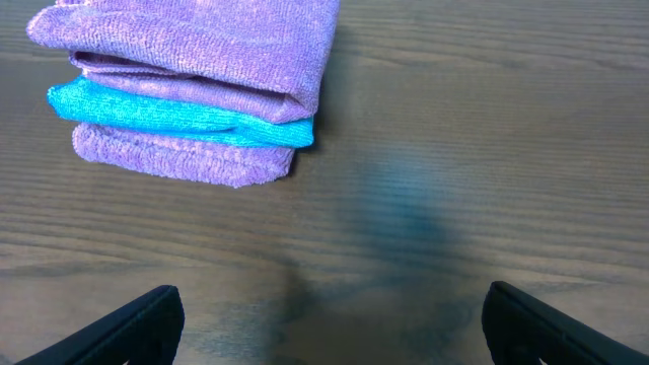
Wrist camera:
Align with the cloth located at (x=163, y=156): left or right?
left

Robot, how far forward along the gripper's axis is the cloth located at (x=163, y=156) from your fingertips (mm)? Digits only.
131

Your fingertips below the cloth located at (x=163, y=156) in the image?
yes

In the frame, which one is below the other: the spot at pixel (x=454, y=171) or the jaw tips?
the jaw tips

